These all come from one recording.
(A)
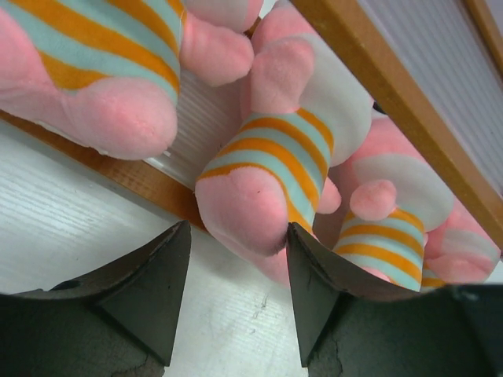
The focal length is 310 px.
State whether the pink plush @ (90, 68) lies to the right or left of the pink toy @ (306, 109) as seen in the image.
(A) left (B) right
A

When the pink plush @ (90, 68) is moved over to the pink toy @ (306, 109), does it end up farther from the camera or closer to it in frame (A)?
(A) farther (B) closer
A

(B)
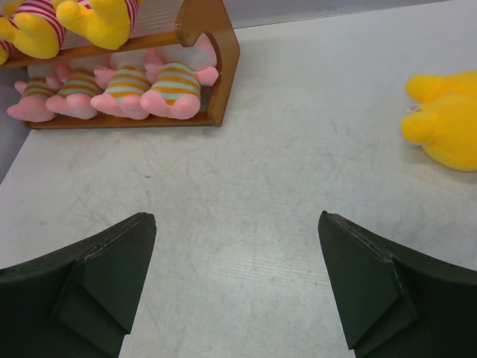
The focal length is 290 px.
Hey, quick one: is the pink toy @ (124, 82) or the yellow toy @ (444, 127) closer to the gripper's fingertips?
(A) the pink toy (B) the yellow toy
B

